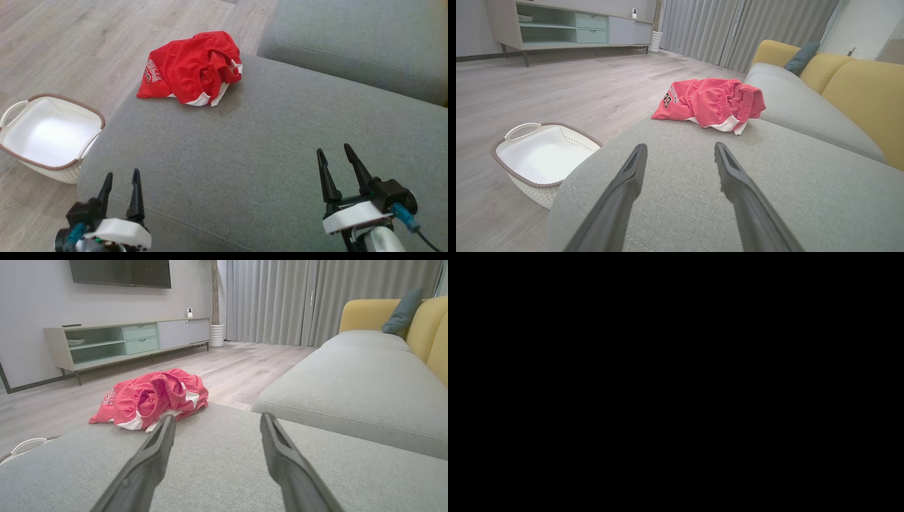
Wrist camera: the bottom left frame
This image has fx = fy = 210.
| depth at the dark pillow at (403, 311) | 1.9 metres |
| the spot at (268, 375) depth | 2.1 metres |
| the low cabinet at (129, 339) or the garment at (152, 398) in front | the garment |
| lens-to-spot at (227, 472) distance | 0.3 metres |
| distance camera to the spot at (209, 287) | 3.6 metres |
